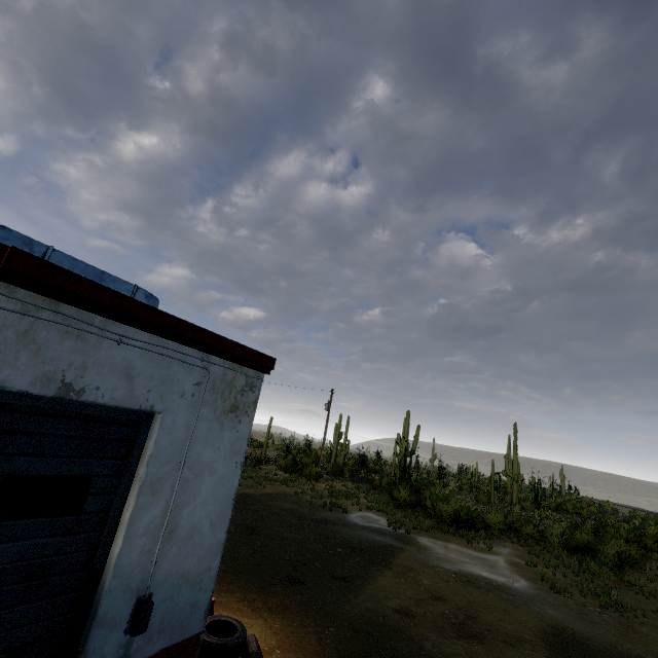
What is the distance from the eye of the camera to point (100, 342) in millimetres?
3131

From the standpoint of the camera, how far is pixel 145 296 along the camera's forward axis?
473cm

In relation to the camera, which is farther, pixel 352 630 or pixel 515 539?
pixel 515 539

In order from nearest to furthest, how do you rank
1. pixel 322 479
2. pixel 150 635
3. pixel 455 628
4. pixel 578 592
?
pixel 150 635 < pixel 455 628 < pixel 578 592 < pixel 322 479

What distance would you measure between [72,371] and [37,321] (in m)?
0.51

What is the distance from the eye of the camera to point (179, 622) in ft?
12.2

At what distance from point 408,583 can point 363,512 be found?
10.6 m

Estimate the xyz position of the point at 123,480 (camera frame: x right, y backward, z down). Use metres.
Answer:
(-2.11, -3.38, 1.56)

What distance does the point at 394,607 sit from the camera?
8.09m

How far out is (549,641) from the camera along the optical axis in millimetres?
7805

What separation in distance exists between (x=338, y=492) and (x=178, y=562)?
73.8ft

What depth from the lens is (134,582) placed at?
333 cm

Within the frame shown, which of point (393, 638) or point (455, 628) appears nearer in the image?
point (393, 638)

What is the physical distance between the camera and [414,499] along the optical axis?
2355cm

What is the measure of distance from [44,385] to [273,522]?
12836 mm

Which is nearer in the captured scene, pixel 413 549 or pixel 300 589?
pixel 300 589

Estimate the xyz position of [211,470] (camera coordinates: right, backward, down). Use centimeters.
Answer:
(-147, -411, 177)

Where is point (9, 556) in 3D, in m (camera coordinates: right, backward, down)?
(-2.62, -2.70, 1.87)

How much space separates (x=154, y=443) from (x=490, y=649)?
8.35 m

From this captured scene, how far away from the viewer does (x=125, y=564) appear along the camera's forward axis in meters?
3.27

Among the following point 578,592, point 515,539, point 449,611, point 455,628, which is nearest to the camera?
point 455,628

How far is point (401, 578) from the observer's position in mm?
10086

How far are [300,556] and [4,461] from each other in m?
9.62
